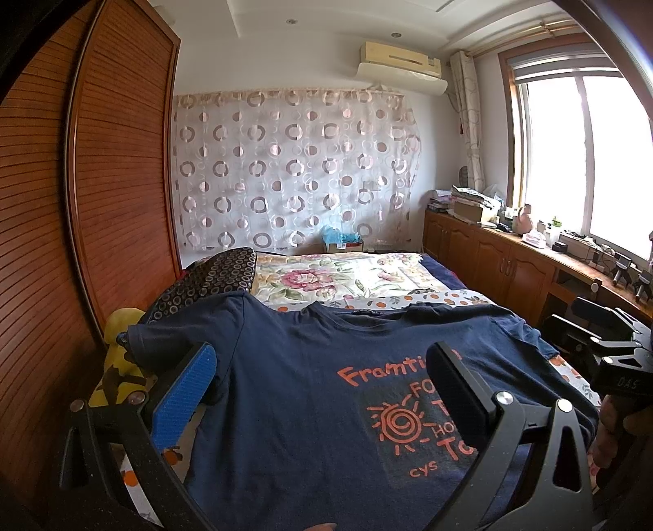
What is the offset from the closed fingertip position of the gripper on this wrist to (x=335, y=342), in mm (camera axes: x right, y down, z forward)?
(24, 70, 256)

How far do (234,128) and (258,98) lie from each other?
13.07 inches

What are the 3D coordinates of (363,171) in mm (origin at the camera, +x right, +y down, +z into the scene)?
(375, -907, 2070)

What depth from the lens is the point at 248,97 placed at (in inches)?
66.21

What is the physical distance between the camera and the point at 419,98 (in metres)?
1.85

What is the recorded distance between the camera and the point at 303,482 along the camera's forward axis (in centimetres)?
17.8

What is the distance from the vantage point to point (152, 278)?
0.93 metres

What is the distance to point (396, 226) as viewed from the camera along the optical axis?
2282 mm

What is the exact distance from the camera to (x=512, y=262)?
1.29 meters

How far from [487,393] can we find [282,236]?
7.088ft

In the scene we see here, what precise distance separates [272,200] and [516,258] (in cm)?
189.9

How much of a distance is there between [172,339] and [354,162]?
2.10m

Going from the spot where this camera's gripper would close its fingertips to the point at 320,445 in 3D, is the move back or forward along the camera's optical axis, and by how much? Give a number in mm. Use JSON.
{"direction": "forward", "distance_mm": 89}

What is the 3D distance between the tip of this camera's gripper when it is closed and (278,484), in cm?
17.0

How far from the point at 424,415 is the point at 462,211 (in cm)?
194.9

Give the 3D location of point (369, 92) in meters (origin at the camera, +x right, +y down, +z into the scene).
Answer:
(0.435, -1.621, 1.796)

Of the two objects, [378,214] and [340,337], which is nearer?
[340,337]

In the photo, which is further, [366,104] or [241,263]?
[366,104]

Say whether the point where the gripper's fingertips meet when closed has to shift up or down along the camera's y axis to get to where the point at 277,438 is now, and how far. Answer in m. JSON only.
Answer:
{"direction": "down", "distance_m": 0.138}

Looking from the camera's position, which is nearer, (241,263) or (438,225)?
(241,263)

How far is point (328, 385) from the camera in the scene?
0.30 metres

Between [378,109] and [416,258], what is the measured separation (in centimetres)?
140.6

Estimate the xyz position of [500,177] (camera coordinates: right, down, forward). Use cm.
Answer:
(156.1, -84.9, 166.7)

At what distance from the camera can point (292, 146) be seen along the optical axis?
1.90m

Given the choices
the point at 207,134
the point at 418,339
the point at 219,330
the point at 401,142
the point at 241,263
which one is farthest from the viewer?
the point at 401,142

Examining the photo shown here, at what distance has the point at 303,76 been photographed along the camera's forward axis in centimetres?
168.6

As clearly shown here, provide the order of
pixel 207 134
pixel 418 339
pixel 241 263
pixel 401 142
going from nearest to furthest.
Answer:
1. pixel 418 339
2. pixel 241 263
3. pixel 207 134
4. pixel 401 142
